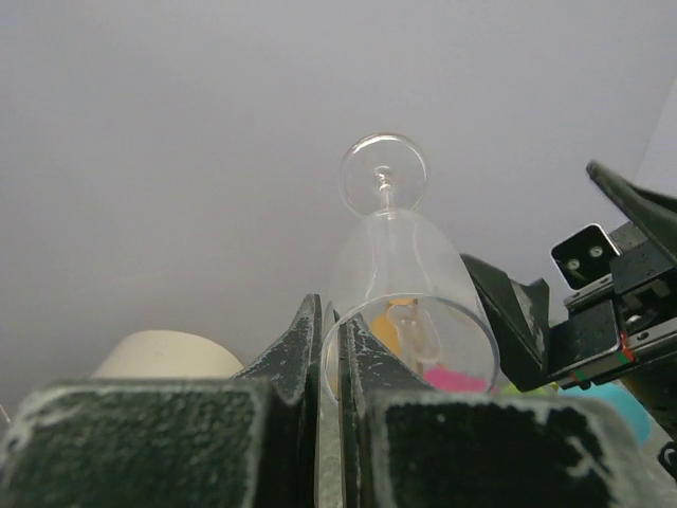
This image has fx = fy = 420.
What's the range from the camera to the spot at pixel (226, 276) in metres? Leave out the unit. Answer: 0.658
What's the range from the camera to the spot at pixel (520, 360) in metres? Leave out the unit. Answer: 0.226
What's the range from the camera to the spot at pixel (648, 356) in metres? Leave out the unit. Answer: 0.204
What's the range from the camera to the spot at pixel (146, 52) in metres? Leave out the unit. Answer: 0.478
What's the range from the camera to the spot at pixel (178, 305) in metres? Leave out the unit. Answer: 0.651
